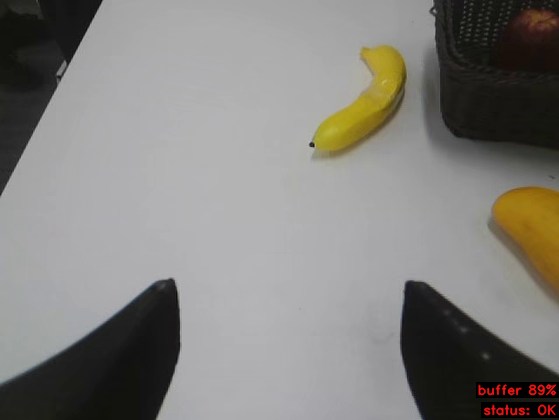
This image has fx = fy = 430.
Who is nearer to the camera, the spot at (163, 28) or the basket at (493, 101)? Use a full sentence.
Between the spot at (163, 28) and the basket at (493, 101), the one that comes first in depth is the basket at (493, 101).
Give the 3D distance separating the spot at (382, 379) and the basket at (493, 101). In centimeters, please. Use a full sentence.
The real-world distance between the spot at (382, 379) and the basket at (493, 101) is approximately 28.1 cm.
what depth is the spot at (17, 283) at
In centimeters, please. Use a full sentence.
The z-distance from the camera to the spot at (17, 283) is 39.2 cm.
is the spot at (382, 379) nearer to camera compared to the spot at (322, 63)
Yes.
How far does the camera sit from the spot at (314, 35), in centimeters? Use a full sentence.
From the lens, the spot at (314, 35) is about 63.9 cm away.
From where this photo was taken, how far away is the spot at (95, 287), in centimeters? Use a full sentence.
The distance from the camera to the spot at (95, 287) comes out to 38.8 cm.
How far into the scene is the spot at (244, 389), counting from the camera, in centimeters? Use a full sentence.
Looking through the camera, the spot at (244, 389) is about 33.2 cm away.
